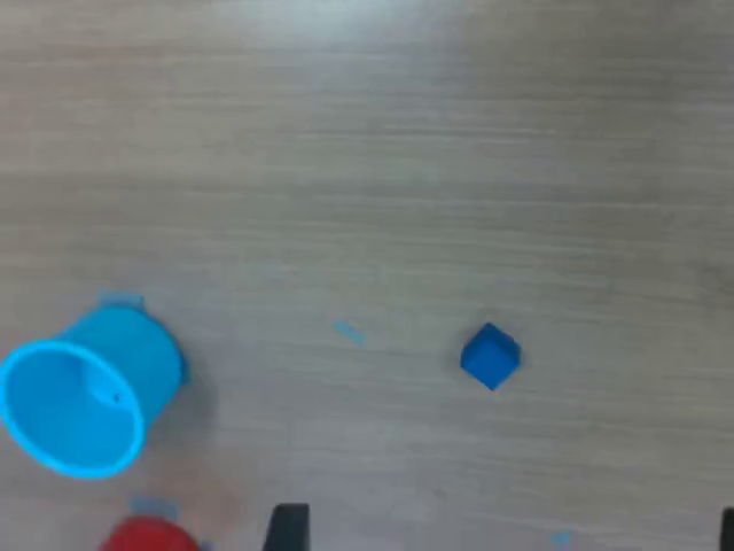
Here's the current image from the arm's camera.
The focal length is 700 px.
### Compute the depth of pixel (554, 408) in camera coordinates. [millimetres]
451

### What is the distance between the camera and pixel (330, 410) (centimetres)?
48.7

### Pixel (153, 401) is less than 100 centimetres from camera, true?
Yes.

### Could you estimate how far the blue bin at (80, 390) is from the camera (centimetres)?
50.6

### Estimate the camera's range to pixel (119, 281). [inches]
18.9

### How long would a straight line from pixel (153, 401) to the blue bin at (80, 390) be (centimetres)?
9.2

